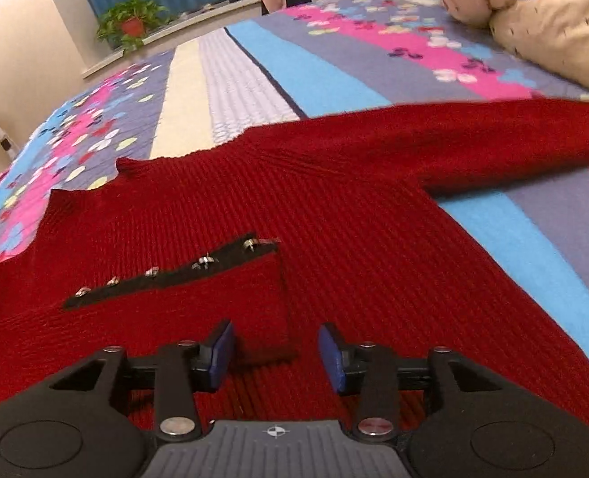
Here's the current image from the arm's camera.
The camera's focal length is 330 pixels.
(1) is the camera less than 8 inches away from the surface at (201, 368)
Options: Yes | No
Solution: Yes
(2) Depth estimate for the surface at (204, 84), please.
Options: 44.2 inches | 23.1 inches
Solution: 23.1 inches
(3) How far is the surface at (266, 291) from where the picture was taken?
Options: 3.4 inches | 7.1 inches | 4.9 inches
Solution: 7.1 inches
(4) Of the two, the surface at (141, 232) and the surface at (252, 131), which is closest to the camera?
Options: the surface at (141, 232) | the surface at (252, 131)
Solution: the surface at (141, 232)
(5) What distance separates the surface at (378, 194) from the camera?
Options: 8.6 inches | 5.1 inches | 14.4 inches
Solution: 8.6 inches
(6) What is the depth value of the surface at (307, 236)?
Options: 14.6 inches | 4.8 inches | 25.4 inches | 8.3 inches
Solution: 8.3 inches
